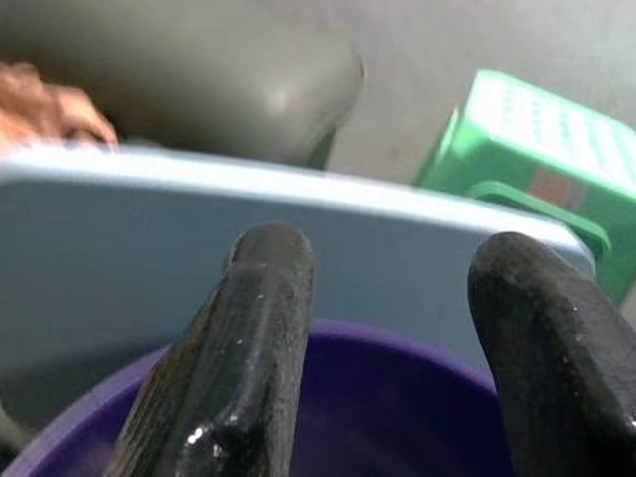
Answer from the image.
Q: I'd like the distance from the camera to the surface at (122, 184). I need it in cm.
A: Approx. 29 cm.
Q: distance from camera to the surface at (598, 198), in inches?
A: Approx. 23 in.
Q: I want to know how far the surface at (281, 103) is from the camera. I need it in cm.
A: Approx. 62 cm.
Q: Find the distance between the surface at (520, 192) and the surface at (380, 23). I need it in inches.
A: Approx. 20 in.
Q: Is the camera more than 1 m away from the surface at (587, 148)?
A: No.
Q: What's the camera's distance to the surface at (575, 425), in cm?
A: Approx. 6 cm.
